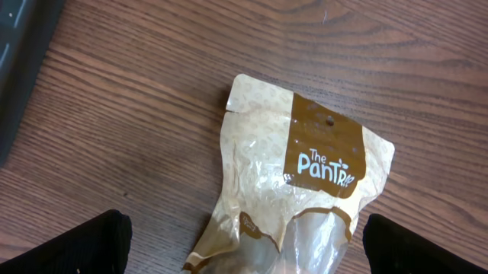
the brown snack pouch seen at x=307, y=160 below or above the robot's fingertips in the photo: above
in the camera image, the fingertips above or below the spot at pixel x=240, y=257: above
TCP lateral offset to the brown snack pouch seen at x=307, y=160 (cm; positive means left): -4.1
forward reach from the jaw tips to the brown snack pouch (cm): 6.5
